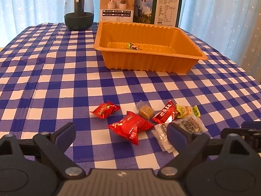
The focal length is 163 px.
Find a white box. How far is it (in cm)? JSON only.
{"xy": [117, 5], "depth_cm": 56.3}
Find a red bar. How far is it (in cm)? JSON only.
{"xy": [164, 115], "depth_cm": 25.7}
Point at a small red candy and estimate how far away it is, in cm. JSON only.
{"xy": [105, 109], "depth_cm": 25.1}
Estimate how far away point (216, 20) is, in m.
0.821
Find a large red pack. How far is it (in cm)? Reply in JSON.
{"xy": [131, 127], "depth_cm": 21.3}
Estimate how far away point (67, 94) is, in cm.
30.2
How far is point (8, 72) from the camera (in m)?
0.338
